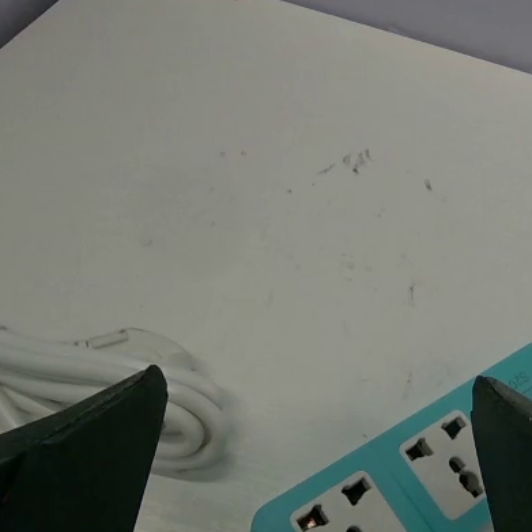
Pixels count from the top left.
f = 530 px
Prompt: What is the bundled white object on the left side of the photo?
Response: It looks like a coiled white cable.

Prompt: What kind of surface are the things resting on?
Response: They are on a flat, whitish surface with some dark scuff marks.

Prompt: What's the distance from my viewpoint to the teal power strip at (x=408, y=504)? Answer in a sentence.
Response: Its depth is about 195mm.

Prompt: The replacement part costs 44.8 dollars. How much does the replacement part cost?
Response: 44.8 dollars

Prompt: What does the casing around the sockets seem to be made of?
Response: Hard plastic

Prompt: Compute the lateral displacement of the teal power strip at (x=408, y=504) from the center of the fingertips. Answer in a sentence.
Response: I'd say 32mm to the right.

